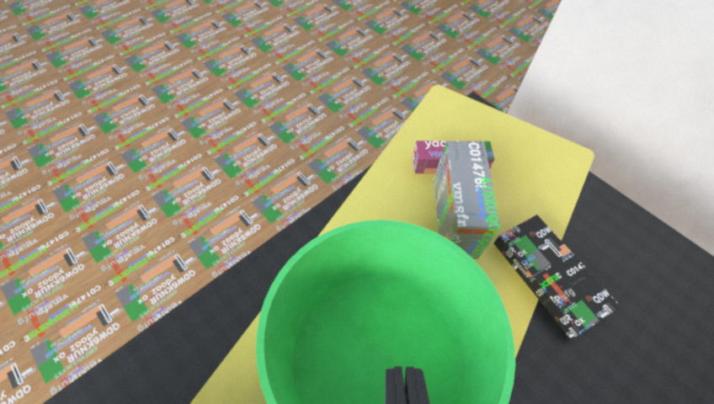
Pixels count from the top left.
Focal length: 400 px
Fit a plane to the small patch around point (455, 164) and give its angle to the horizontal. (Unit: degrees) 1°
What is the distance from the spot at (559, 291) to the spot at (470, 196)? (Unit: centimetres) 11.8 centimetres
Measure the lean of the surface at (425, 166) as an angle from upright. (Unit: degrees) 0°
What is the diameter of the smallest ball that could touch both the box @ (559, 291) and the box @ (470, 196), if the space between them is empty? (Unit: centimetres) 1.8 centimetres
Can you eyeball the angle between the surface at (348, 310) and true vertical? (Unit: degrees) 90°
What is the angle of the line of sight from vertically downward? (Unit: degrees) 32°
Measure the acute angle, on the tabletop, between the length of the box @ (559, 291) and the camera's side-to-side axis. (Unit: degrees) 61°
